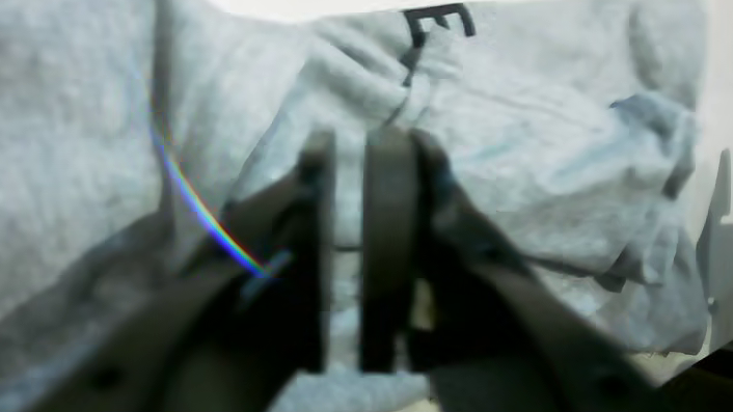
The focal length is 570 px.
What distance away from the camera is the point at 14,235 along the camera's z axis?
0.520ft

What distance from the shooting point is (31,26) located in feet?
0.508

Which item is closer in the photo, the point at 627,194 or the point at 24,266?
the point at 24,266

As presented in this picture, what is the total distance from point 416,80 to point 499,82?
0.045 meters

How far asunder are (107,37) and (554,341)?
6.10 inches

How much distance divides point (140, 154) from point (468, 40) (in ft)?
0.445

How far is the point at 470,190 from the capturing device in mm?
221

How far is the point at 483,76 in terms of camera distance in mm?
235

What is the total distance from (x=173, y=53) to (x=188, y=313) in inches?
4.97

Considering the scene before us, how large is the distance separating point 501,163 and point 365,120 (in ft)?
0.195

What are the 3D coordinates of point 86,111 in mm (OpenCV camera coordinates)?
(-82, -28, 166)

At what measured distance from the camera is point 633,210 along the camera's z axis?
0.274 m

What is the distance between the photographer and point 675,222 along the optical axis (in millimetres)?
295

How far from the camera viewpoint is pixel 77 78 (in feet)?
0.535

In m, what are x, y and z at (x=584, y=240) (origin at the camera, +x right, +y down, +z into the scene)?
(0.105, 0.016, 0.270)

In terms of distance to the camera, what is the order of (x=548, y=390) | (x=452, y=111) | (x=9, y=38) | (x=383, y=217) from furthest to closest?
1. (x=452, y=111)
2. (x=9, y=38)
3. (x=383, y=217)
4. (x=548, y=390)

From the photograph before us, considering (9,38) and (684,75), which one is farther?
(684,75)

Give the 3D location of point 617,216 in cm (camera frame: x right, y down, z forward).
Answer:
(12.1, 0.5, 27.1)

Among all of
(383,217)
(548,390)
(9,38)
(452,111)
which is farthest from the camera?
(452,111)

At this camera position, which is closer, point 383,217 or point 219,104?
point 383,217

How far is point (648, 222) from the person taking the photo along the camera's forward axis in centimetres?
28.1

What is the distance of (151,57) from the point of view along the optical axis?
0.574ft

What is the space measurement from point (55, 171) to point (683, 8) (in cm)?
31.4
